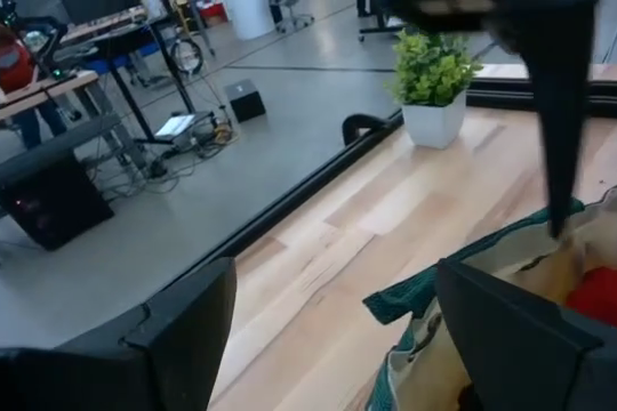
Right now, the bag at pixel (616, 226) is 17.6 centimeters from the gripper tips.
